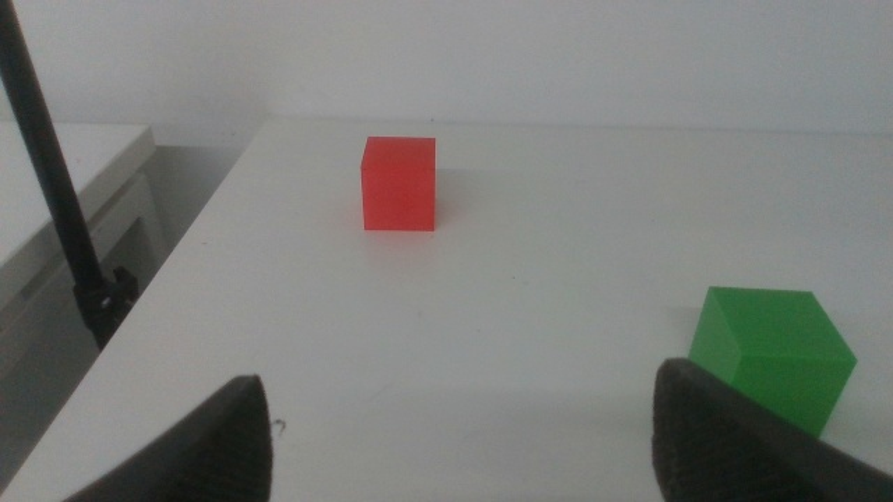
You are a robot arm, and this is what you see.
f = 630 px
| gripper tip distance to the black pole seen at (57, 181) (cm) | 40 |
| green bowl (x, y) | not visible |
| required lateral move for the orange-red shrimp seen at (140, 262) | orange-red shrimp not visible |
